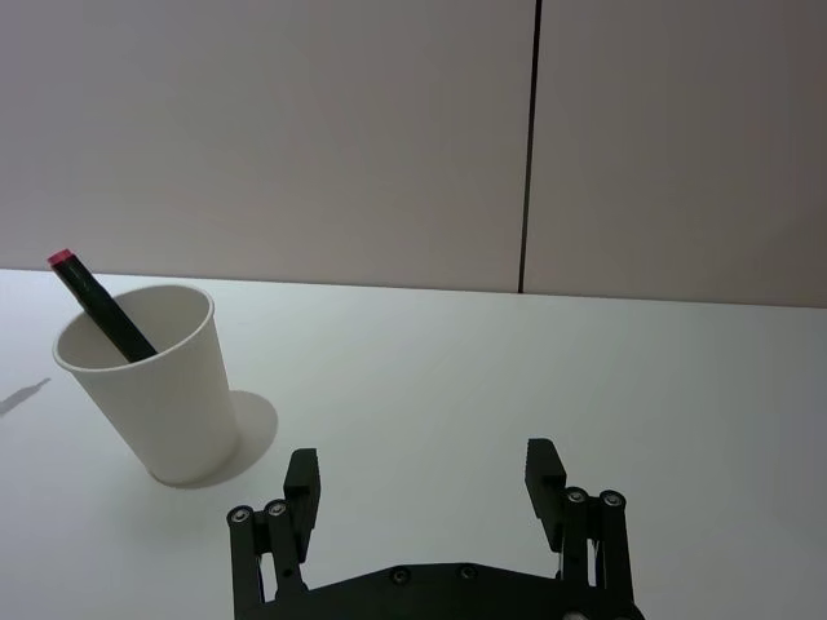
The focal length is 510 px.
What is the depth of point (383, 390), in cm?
40.4
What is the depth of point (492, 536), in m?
0.30
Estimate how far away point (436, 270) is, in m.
0.51
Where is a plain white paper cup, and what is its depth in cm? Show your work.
Location: (164, 401)
Edges: (111, 422), (216, 334)
Size in the image = √((216 − 111)² + (422 − 334)²) = 137 px
True size ≈ 7.8 cm
Depth = focal length × true size / size in the image = 510 × 7.8 / 137 = 29.0 cm
